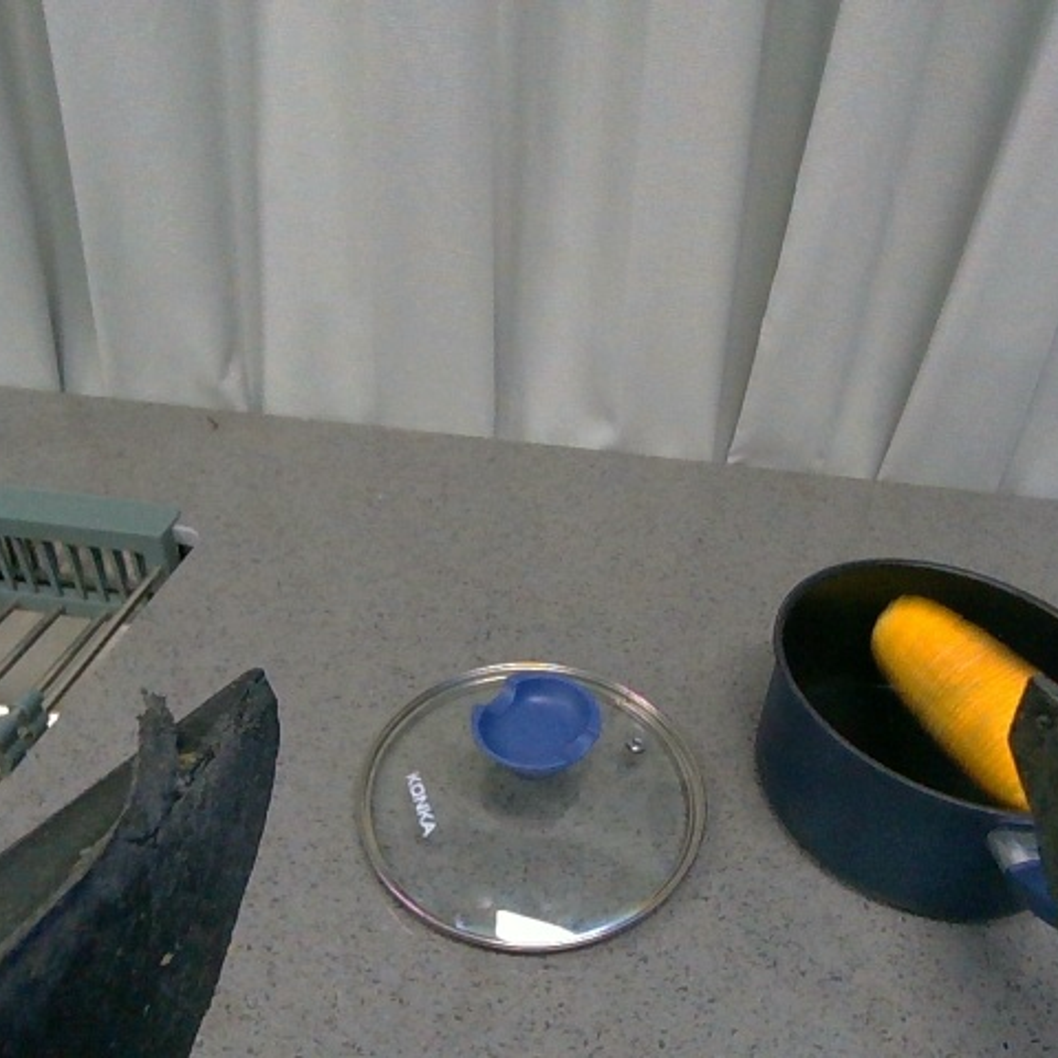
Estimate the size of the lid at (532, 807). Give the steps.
True size ≈ 16.7 cm
Opposite edges: (360, 807), (704, 807)
Size in the image = 704 - 360 = 344 px
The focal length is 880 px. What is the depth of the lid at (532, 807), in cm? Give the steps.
Depth = focal length * true size / size in the image = 880 * 16.7 / 344 = 42.7 cm
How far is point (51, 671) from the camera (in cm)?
56.9
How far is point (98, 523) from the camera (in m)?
0.61
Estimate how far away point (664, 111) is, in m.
0.59
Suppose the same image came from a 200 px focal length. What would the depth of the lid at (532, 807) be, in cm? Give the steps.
Depth = focal length * true size / size in the image = 200 * 16.7 / 344 = 9.7 cm
